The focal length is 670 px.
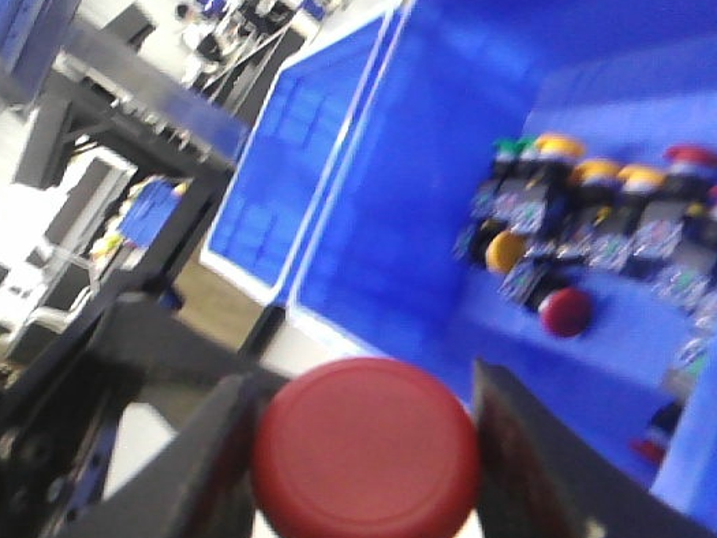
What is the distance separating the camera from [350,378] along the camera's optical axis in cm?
11.5

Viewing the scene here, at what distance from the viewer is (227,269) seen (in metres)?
0.86

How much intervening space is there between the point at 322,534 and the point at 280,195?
0.96m

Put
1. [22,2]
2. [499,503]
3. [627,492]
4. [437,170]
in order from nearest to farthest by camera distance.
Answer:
[627,492] → [499,503] → [437,170] → [22,2]

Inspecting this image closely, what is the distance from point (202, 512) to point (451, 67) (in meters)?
0.60

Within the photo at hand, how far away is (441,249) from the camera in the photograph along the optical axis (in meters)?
0.64

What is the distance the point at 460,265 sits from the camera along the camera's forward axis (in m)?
0.65

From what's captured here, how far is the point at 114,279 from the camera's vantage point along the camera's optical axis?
215 millimetres

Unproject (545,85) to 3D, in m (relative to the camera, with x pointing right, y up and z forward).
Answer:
(0.183, 0.179, 0.653)

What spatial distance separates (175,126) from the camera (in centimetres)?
103.3

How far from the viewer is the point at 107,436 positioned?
0.18 meters

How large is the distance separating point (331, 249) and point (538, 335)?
0.627 ft

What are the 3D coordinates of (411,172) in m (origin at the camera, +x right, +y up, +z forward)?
(0.050, 0.090, 0.623)

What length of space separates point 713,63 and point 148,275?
17.44 inches

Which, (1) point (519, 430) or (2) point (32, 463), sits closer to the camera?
(1) point (519, 430)

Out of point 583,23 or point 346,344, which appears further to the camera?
point 583,23

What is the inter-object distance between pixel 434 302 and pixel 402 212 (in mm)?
94

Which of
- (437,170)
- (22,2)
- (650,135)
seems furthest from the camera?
(22,2)

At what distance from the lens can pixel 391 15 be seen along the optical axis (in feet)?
2.13

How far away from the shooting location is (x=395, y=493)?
3.99 inches

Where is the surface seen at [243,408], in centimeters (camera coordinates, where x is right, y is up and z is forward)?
(-1.7, -2.1, 10.1)

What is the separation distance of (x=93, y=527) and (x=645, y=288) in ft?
1.50

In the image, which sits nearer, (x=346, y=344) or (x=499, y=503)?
(x=499, y=503)
